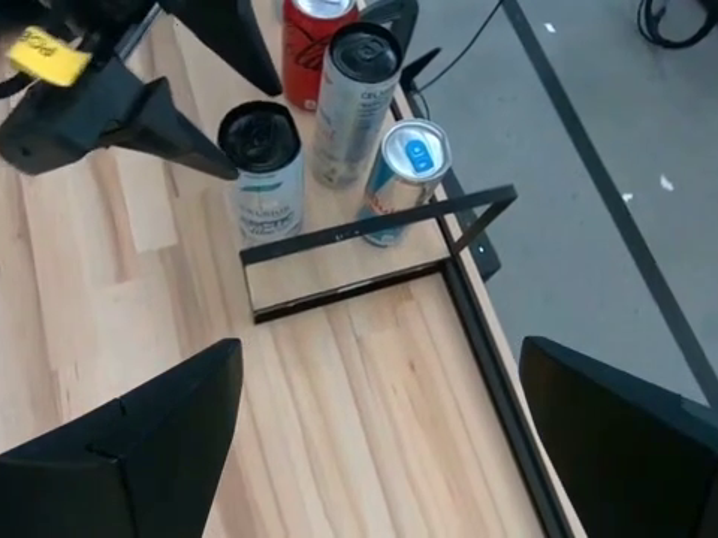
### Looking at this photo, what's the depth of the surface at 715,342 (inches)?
60.3 in

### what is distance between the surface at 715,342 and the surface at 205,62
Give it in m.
1.693 m

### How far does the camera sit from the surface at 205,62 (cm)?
50.4 cm

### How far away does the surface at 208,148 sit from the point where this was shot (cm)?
24.7 cm

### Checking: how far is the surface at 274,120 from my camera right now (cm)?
31.2 cm

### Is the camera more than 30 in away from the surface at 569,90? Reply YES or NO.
YES

